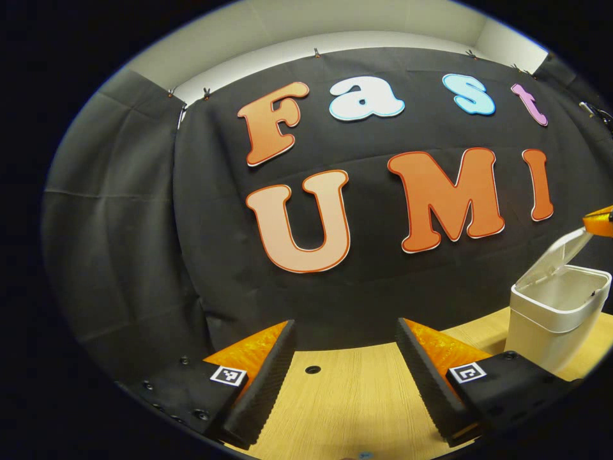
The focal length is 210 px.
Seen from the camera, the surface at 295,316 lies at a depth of 568 millimetres.
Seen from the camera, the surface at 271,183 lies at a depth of 583 millimetres.
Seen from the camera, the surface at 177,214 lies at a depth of 623 millimetres.
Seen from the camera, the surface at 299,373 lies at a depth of 470 millimetres.
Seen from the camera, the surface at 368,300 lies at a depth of 520 millimetres.
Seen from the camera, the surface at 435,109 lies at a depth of 428 millimetres.
